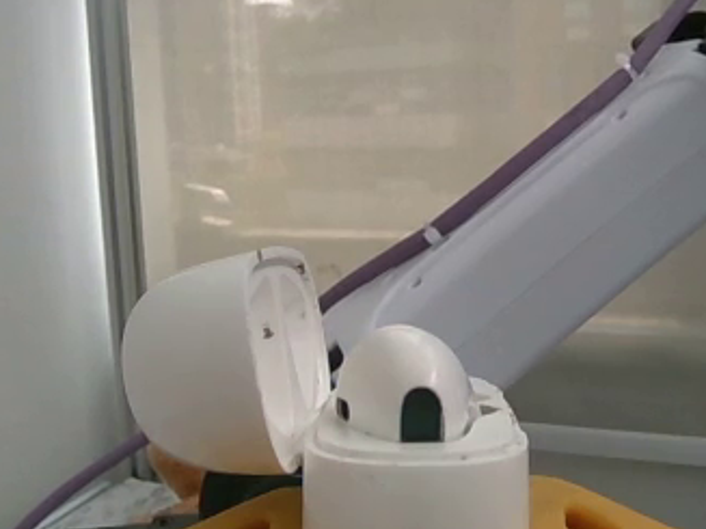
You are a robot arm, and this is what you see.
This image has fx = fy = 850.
Operator: Pulling the lid toward the side edge of the photo it's farthest from: left or right?
A: right
B: left
Robot: A
Operator: If a robot asked for the item further right, in the camera's view, chose wrongly, which did it take, the white earbud near x=400, y=387 or the lid?
A: the white earbud
B: the lid
Robot: B
